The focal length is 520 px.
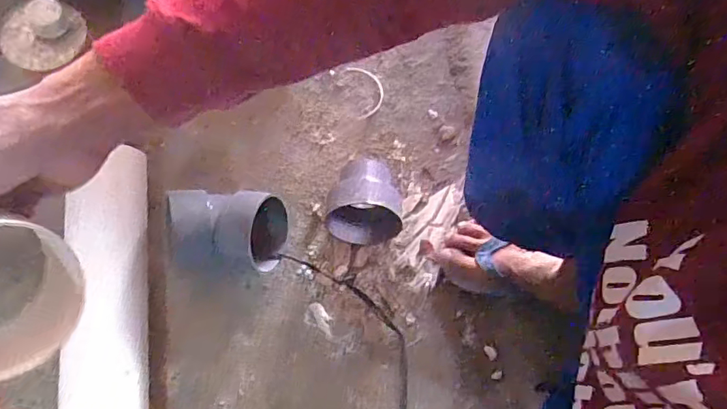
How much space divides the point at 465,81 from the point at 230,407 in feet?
1.751

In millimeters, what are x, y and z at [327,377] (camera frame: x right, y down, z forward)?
(-44, 216, 653)

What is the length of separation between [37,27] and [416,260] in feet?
1.826

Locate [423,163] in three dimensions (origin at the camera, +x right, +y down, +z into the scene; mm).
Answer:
(83, -57, 732)

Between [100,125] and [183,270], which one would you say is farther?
[183,270]

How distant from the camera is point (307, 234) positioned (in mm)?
698

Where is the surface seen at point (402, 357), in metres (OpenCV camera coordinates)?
(0.049, 0.194, 0.666)

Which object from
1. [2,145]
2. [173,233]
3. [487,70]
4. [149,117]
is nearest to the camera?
[2,145]

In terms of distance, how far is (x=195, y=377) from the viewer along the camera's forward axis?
63.6 centimetres

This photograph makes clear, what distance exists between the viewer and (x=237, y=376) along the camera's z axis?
64.3cm

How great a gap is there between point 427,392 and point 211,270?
31.2 cm

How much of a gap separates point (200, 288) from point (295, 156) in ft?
0.716

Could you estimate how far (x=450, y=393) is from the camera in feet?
2.153

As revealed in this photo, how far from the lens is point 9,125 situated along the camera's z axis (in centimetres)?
28.0

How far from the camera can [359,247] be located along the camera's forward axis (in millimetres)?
695

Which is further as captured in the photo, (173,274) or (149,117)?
(173,274)

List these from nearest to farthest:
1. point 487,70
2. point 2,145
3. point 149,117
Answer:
1. point 2,145
2. point 149,117
3. point 487,70

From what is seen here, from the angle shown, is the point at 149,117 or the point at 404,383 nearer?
the point at 149,117

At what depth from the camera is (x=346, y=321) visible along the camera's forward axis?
0.668 metres

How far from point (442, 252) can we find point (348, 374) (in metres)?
0.193

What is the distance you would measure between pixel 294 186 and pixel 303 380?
253mm

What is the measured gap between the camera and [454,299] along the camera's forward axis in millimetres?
674

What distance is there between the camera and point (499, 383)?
656 millimetres
